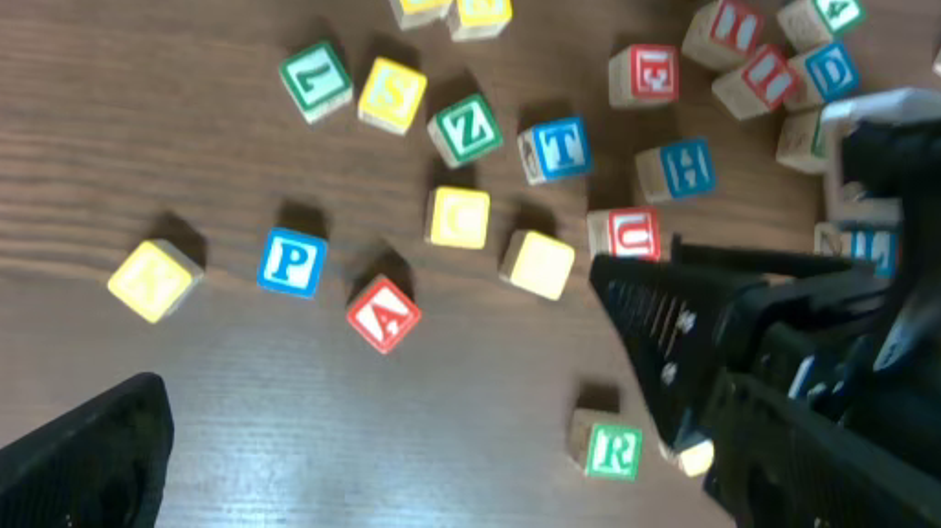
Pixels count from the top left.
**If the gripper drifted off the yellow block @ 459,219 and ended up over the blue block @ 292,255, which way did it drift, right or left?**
left

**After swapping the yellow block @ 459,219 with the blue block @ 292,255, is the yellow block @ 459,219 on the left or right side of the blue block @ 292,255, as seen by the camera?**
left

